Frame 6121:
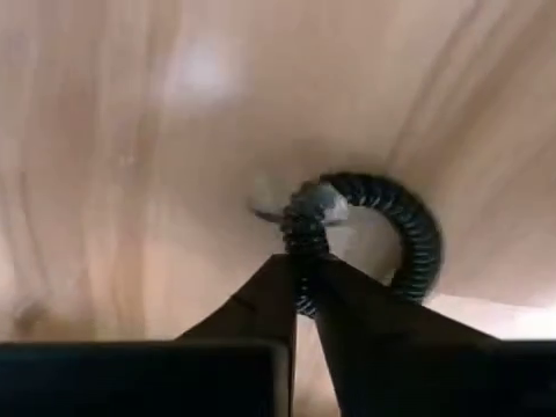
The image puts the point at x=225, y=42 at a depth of 8.5 cm.
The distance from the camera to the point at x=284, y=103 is 9.2 cm.
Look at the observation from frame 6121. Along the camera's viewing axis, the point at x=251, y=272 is 11.5 cm out.
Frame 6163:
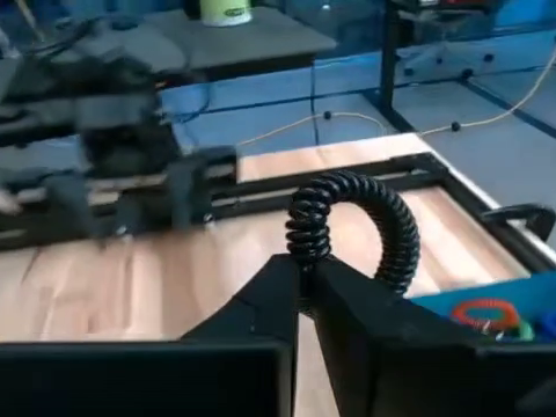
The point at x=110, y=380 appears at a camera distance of 3.5 cm.
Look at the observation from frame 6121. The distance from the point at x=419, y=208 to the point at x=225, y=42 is 6.3 cm.
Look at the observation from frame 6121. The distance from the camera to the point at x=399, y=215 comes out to 10.0 cm.
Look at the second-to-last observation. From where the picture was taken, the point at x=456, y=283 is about 11.8 cm away.
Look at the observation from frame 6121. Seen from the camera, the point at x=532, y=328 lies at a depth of 12.8 cm.
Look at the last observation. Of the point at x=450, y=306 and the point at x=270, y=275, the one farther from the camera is the point at x=450, y=306.
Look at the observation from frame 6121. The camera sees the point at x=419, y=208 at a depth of 10.1 cm.
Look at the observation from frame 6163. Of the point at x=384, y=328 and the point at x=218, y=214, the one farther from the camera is the point at x=218, y=214.
